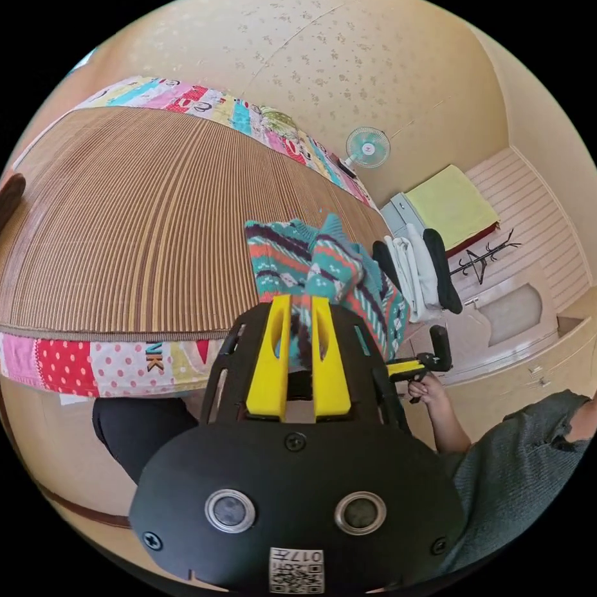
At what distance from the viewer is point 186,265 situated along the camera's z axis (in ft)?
1.058

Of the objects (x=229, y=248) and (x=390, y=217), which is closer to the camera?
(x=229, y=248)

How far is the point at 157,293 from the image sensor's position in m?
0.267

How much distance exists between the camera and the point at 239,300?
1.205 feet

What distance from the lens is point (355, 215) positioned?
1090 mm

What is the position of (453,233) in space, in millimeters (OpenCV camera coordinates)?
(2137, -912, 1853)

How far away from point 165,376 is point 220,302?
174 millimetres

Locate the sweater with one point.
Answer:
(327, 269)

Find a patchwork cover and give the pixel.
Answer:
(89,365)

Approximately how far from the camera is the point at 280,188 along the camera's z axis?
26.61 inches

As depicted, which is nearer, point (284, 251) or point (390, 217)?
point (284, 251)

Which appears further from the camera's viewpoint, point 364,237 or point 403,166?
point 403,166

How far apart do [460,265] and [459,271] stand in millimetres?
107

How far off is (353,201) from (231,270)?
120.0 cm

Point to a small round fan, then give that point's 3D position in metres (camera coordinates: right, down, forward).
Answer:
(367, 146), at (0.653, -1.478, 1.317)

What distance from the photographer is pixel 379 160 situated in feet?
4.649

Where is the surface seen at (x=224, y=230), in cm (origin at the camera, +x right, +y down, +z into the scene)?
(-18.5, -17.0, 41.8)

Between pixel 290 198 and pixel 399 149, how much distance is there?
7.085 ft

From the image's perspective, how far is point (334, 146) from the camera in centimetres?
157.4

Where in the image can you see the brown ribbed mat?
(141, 231)

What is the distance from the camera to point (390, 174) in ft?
6.510
